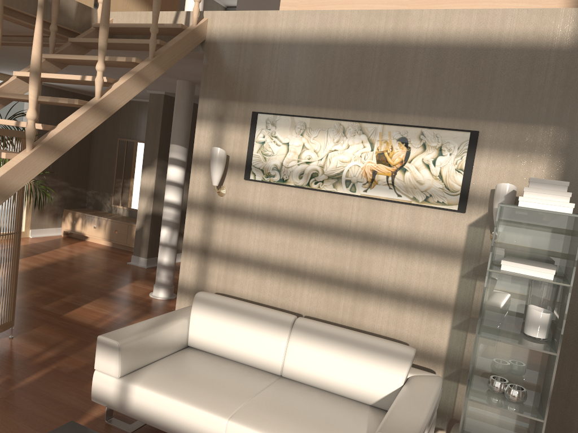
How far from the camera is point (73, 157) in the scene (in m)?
8.40

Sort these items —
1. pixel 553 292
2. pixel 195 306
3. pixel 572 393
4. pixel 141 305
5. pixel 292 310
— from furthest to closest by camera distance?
pixel 141 305, pixel 292 310, pixel 195 306, pixel 572 393, pixel 553 292

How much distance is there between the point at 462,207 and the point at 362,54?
1.17 meters

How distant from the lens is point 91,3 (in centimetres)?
526

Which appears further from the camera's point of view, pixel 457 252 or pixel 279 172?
pixel 279 172

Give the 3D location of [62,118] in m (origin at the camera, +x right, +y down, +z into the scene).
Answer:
(-3.65, -1.59, 8.07)

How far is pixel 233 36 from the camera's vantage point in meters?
3.62

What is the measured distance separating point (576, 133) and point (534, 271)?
930mm

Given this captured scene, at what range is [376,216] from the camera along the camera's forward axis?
323 cm

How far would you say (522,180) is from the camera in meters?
2.86

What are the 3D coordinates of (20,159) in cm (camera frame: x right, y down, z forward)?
(-135, -29, 253)

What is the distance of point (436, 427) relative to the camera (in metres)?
3.12

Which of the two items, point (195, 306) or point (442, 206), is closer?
point (442, 206)

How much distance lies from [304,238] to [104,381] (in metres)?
1.52

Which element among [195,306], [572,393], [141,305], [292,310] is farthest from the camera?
[141,305]

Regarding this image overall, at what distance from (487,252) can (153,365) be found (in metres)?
2.07

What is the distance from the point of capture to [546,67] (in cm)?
279

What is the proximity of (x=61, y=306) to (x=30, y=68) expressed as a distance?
118 inches

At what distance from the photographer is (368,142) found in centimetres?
322

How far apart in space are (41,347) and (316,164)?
101 inches

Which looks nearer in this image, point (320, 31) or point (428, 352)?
point (428, 352)

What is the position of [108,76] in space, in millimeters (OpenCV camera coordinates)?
(-2112, -1638, 5844)

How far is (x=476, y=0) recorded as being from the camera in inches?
123
